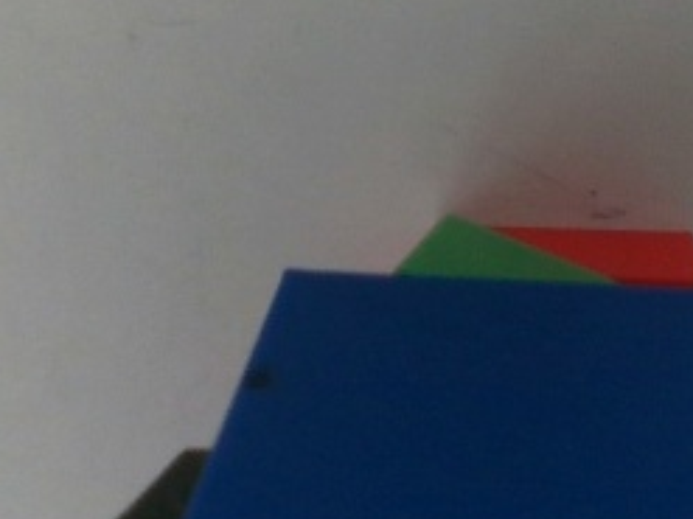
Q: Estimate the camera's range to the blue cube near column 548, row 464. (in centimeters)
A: 11.1cm
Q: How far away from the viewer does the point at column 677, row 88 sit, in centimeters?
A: 23.9cm
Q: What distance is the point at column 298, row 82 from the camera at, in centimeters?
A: 24.9cm
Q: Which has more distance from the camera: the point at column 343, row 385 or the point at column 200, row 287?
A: The point at column 200, row 287
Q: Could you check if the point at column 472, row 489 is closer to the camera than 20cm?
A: Yes
